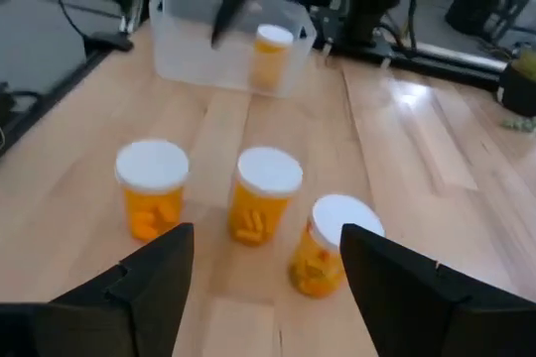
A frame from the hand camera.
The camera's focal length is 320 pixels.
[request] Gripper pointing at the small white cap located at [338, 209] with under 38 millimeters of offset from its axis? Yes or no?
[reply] no
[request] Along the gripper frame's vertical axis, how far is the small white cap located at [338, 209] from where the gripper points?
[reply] 31 millimeters down
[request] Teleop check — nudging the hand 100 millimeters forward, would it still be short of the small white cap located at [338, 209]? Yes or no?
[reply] no
